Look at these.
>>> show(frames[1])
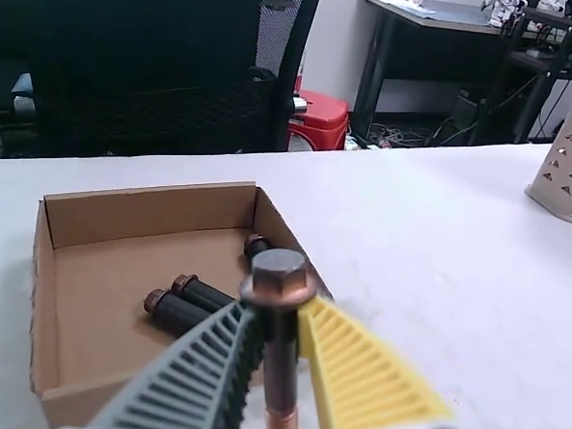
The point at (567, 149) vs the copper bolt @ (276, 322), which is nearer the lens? It looks like the copper bolt @ (276, 322) is nearer.
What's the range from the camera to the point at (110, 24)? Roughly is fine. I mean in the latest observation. The camera is 60 centimeters from the point at (110, 24).
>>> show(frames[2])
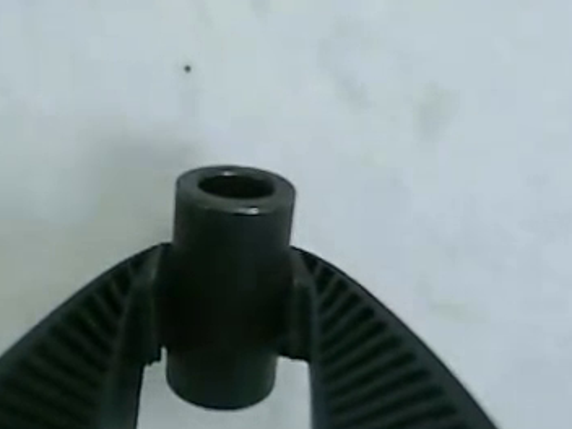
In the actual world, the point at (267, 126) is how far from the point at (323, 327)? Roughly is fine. approx 4 centimeters
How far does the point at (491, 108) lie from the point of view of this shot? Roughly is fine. I'd estimate 14 centimeters.
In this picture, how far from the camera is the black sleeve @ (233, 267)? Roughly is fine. 11 centimeters or so.
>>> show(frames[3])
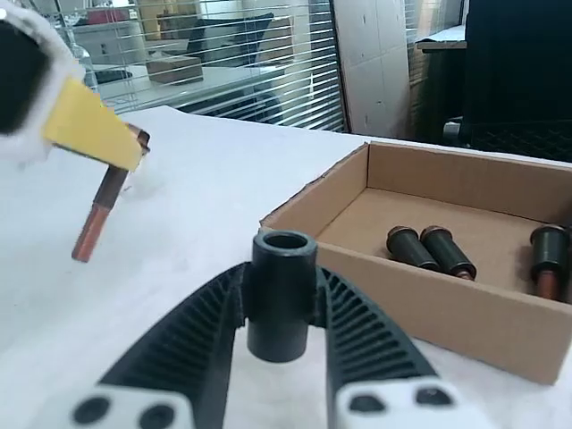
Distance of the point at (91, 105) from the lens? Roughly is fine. About 17 centimeters.
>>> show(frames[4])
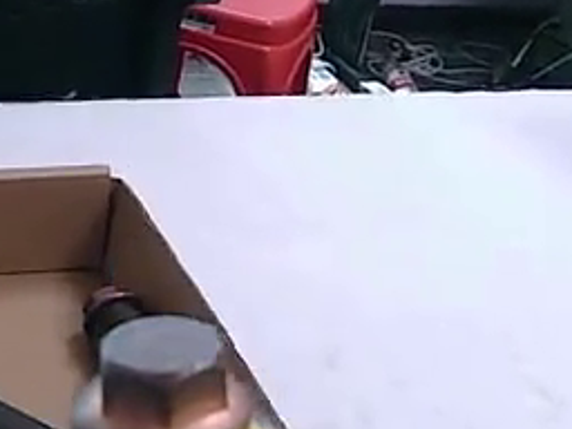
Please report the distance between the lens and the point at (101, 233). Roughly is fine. 36 centimeters from the camera.
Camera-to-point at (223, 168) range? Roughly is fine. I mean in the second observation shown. Looks like 12 centimeters.
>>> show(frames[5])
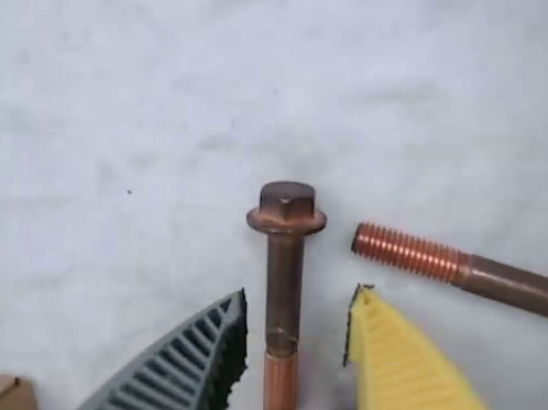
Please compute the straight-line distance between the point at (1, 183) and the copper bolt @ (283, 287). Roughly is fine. Estimated: 9 centimeters.
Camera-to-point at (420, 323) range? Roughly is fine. 14 centimeters.
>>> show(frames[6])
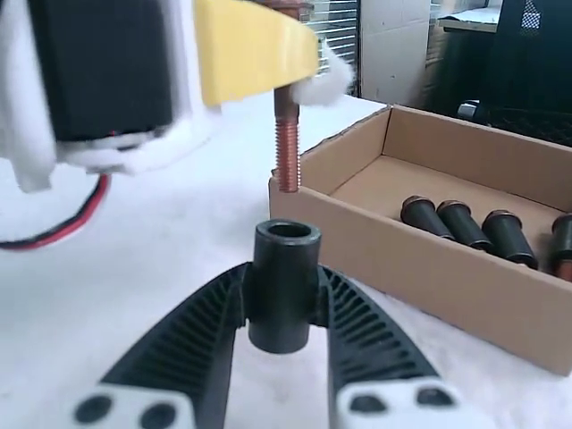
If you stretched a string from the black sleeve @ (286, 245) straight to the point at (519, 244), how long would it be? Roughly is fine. Straight line: 15 centimeters.
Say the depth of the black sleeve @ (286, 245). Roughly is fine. Looks like 11 centimeters.
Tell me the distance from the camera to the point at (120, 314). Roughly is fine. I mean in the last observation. I'd say 18 centimeters.
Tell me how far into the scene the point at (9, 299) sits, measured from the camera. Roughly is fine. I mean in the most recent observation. The camera is 19 centimeters from the point at (9, 299).
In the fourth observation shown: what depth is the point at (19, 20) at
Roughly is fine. It's 75 centimeters away.
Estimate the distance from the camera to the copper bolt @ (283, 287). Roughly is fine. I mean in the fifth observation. 14 centimeters, roughly.
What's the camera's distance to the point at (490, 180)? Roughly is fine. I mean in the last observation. It's 29 centimeters away.
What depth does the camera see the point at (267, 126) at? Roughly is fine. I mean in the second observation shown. Roughly 14 centimeters from the viewpoint.
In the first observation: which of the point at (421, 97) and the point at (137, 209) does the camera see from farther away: The point at (421, 97) is further.
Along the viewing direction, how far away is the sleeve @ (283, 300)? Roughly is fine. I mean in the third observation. It's roughly 12 centimeters from the lens.
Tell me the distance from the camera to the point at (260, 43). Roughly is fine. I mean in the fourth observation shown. Roughly 145 centimeters.
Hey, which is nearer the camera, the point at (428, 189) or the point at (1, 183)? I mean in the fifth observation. Going with the point at (428, 189).
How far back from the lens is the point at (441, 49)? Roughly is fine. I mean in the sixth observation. Estimated at 132 centimeters.
